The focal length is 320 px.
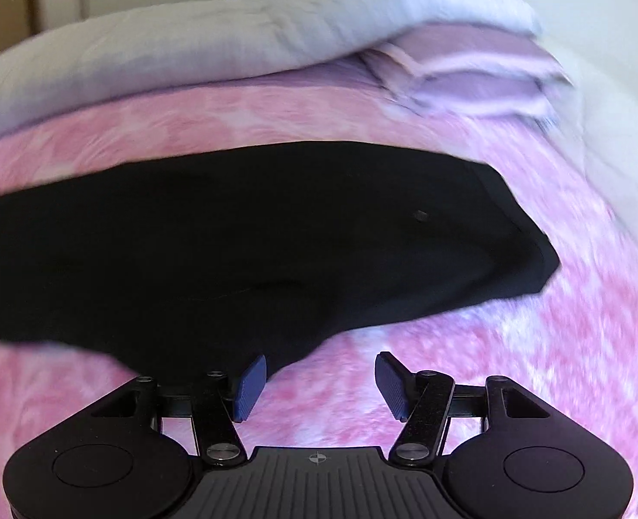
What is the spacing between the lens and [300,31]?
44.1 cm

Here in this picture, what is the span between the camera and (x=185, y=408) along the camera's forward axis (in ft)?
0.249

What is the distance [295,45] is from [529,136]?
53.8 cm

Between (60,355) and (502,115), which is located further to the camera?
(502,115)

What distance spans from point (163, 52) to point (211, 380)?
561 millimetres

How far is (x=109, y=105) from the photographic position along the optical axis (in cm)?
41.8

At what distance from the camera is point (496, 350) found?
0.276 metres

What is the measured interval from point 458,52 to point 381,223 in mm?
408

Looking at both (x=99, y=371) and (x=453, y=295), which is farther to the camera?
(x=453, y=295)

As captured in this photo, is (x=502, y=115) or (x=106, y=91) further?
(x=502, y=115)

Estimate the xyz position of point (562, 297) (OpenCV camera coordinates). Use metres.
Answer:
(0.335, 0.046, 0.335)

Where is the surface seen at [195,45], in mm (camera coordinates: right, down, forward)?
(-206, -374, 420)

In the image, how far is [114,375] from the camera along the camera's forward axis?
203 mm

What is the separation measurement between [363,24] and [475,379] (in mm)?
553

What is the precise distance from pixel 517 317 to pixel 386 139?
319 millimetres

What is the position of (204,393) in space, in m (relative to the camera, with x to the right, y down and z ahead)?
(-0.032, 0.037, 0.079)

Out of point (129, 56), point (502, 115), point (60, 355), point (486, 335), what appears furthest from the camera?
point (502, 115)

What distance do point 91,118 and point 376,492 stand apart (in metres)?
0.616

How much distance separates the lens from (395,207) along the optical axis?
336 mm

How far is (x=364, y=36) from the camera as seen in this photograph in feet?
1.459

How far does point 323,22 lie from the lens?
1.423 feet

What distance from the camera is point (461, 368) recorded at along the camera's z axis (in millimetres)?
259

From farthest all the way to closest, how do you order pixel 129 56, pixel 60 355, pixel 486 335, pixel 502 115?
pixel 502 115
pixel 129 56
pixel 486 335
pixel 60 355
